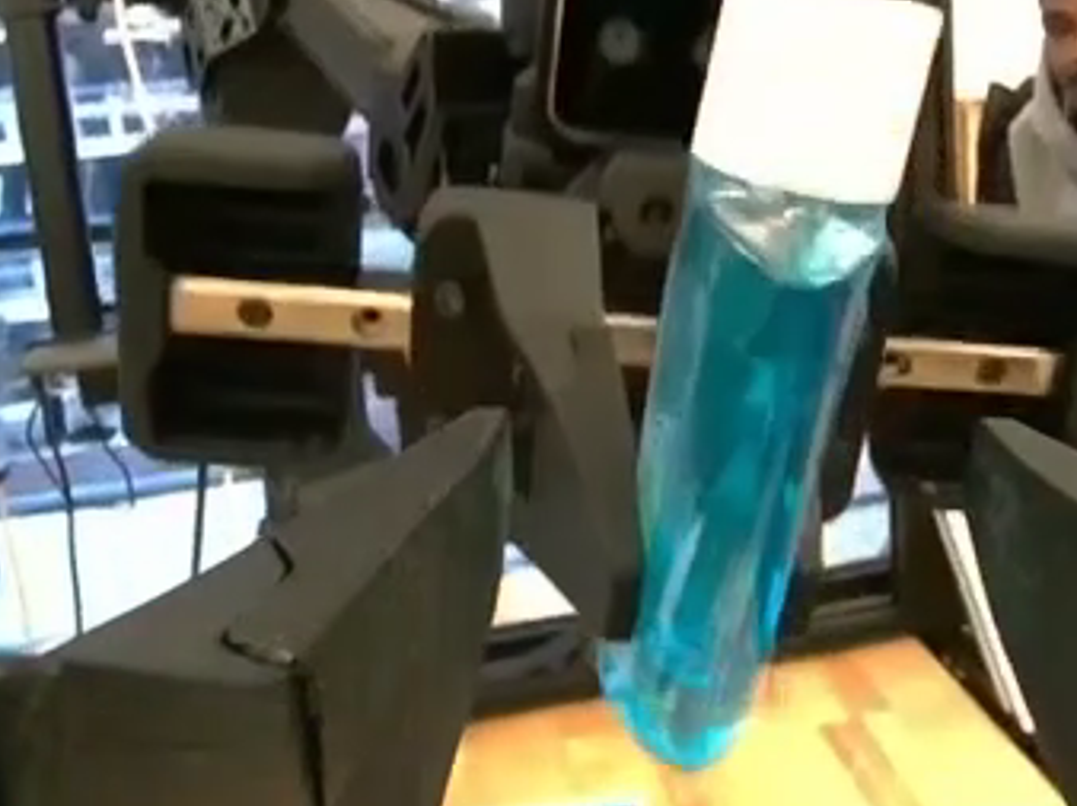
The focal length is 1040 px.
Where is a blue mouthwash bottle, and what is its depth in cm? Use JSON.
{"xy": [826, 46], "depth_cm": 10.0}
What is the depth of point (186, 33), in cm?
52.4
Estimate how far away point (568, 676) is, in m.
0.620
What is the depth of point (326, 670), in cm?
6.1
